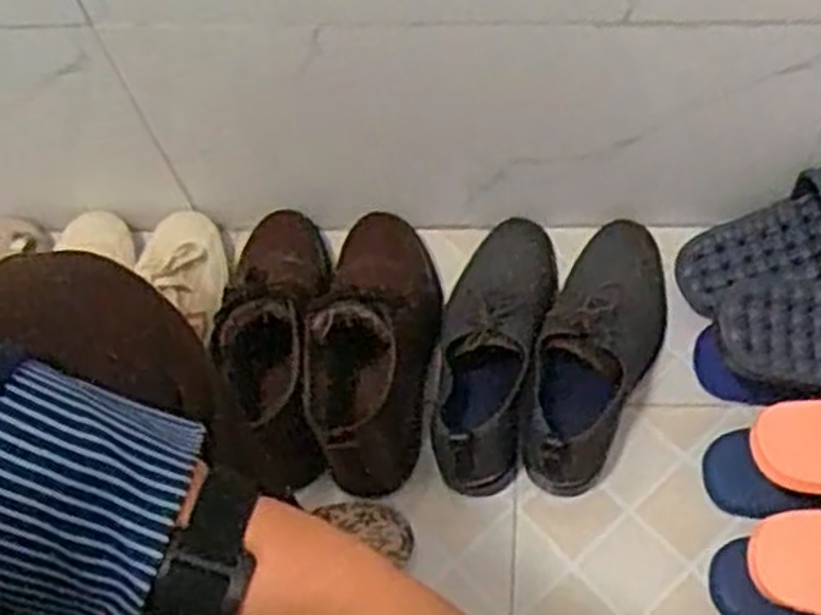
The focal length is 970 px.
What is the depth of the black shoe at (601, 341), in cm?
86.8
